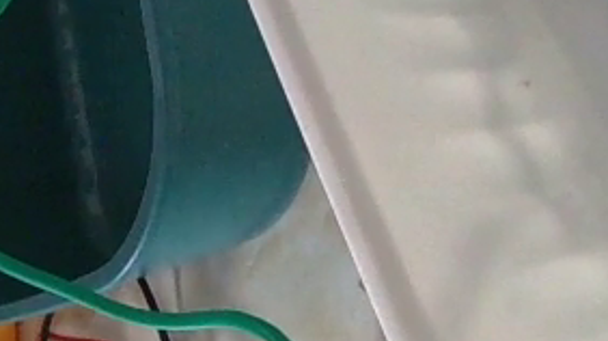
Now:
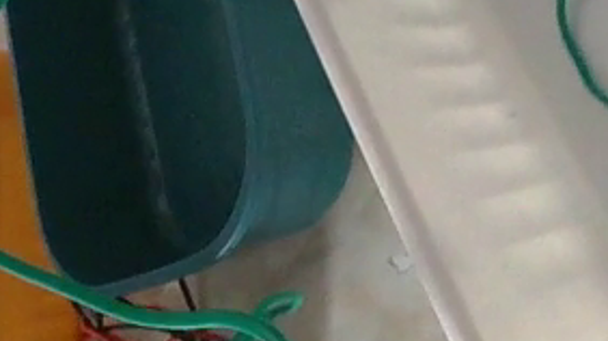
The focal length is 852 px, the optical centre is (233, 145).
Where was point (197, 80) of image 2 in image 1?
[133, 52]
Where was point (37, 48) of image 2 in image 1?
out of view
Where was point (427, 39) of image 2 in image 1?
out of view
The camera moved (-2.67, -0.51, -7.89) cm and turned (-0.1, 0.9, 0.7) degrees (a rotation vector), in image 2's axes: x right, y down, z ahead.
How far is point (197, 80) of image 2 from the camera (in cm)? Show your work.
Match in image 1: (133, 52)
Lens distortion: small
With the camera's turn undone = (133, 52) rotated by (0.1, -0.9, -0.7) degrees = (118, 52)
Shift in x = 118 − 197 = -79 px
Pixels from centre = 118 − 233 = -115 px
Depth = (focal length × move right − pixels from centre × move ahead) ÷ shift = (852 × (-2.67) − (-115) × (-7.89)) ÷ (-79) = (-2274.84 − 907.35) ÷ (-79) = -3182.19 ÷ (-79) = 40.3 cm
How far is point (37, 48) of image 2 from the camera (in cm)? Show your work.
Match in image 1: out of view, so can't triangulate
Estimated depth ≈ 41.6 cm
